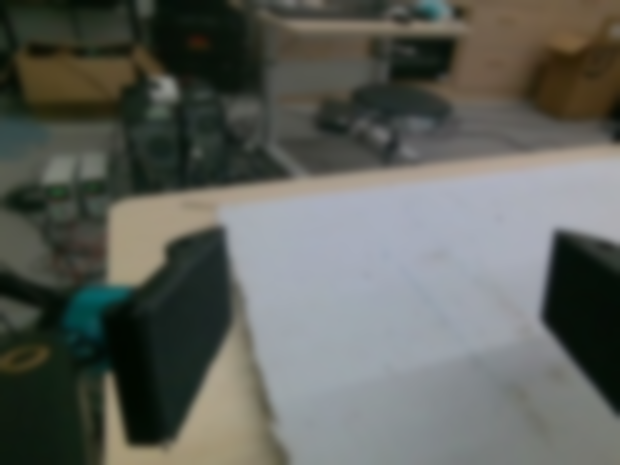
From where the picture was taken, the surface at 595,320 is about 83 mm away.
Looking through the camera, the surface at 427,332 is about 292 mm away.
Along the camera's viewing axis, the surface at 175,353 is 75 mm out.
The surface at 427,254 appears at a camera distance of 369 mm.
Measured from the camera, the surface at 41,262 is 1329 mm away.
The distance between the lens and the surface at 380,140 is 2196 mm.
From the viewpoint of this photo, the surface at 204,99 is 1608 mm away.
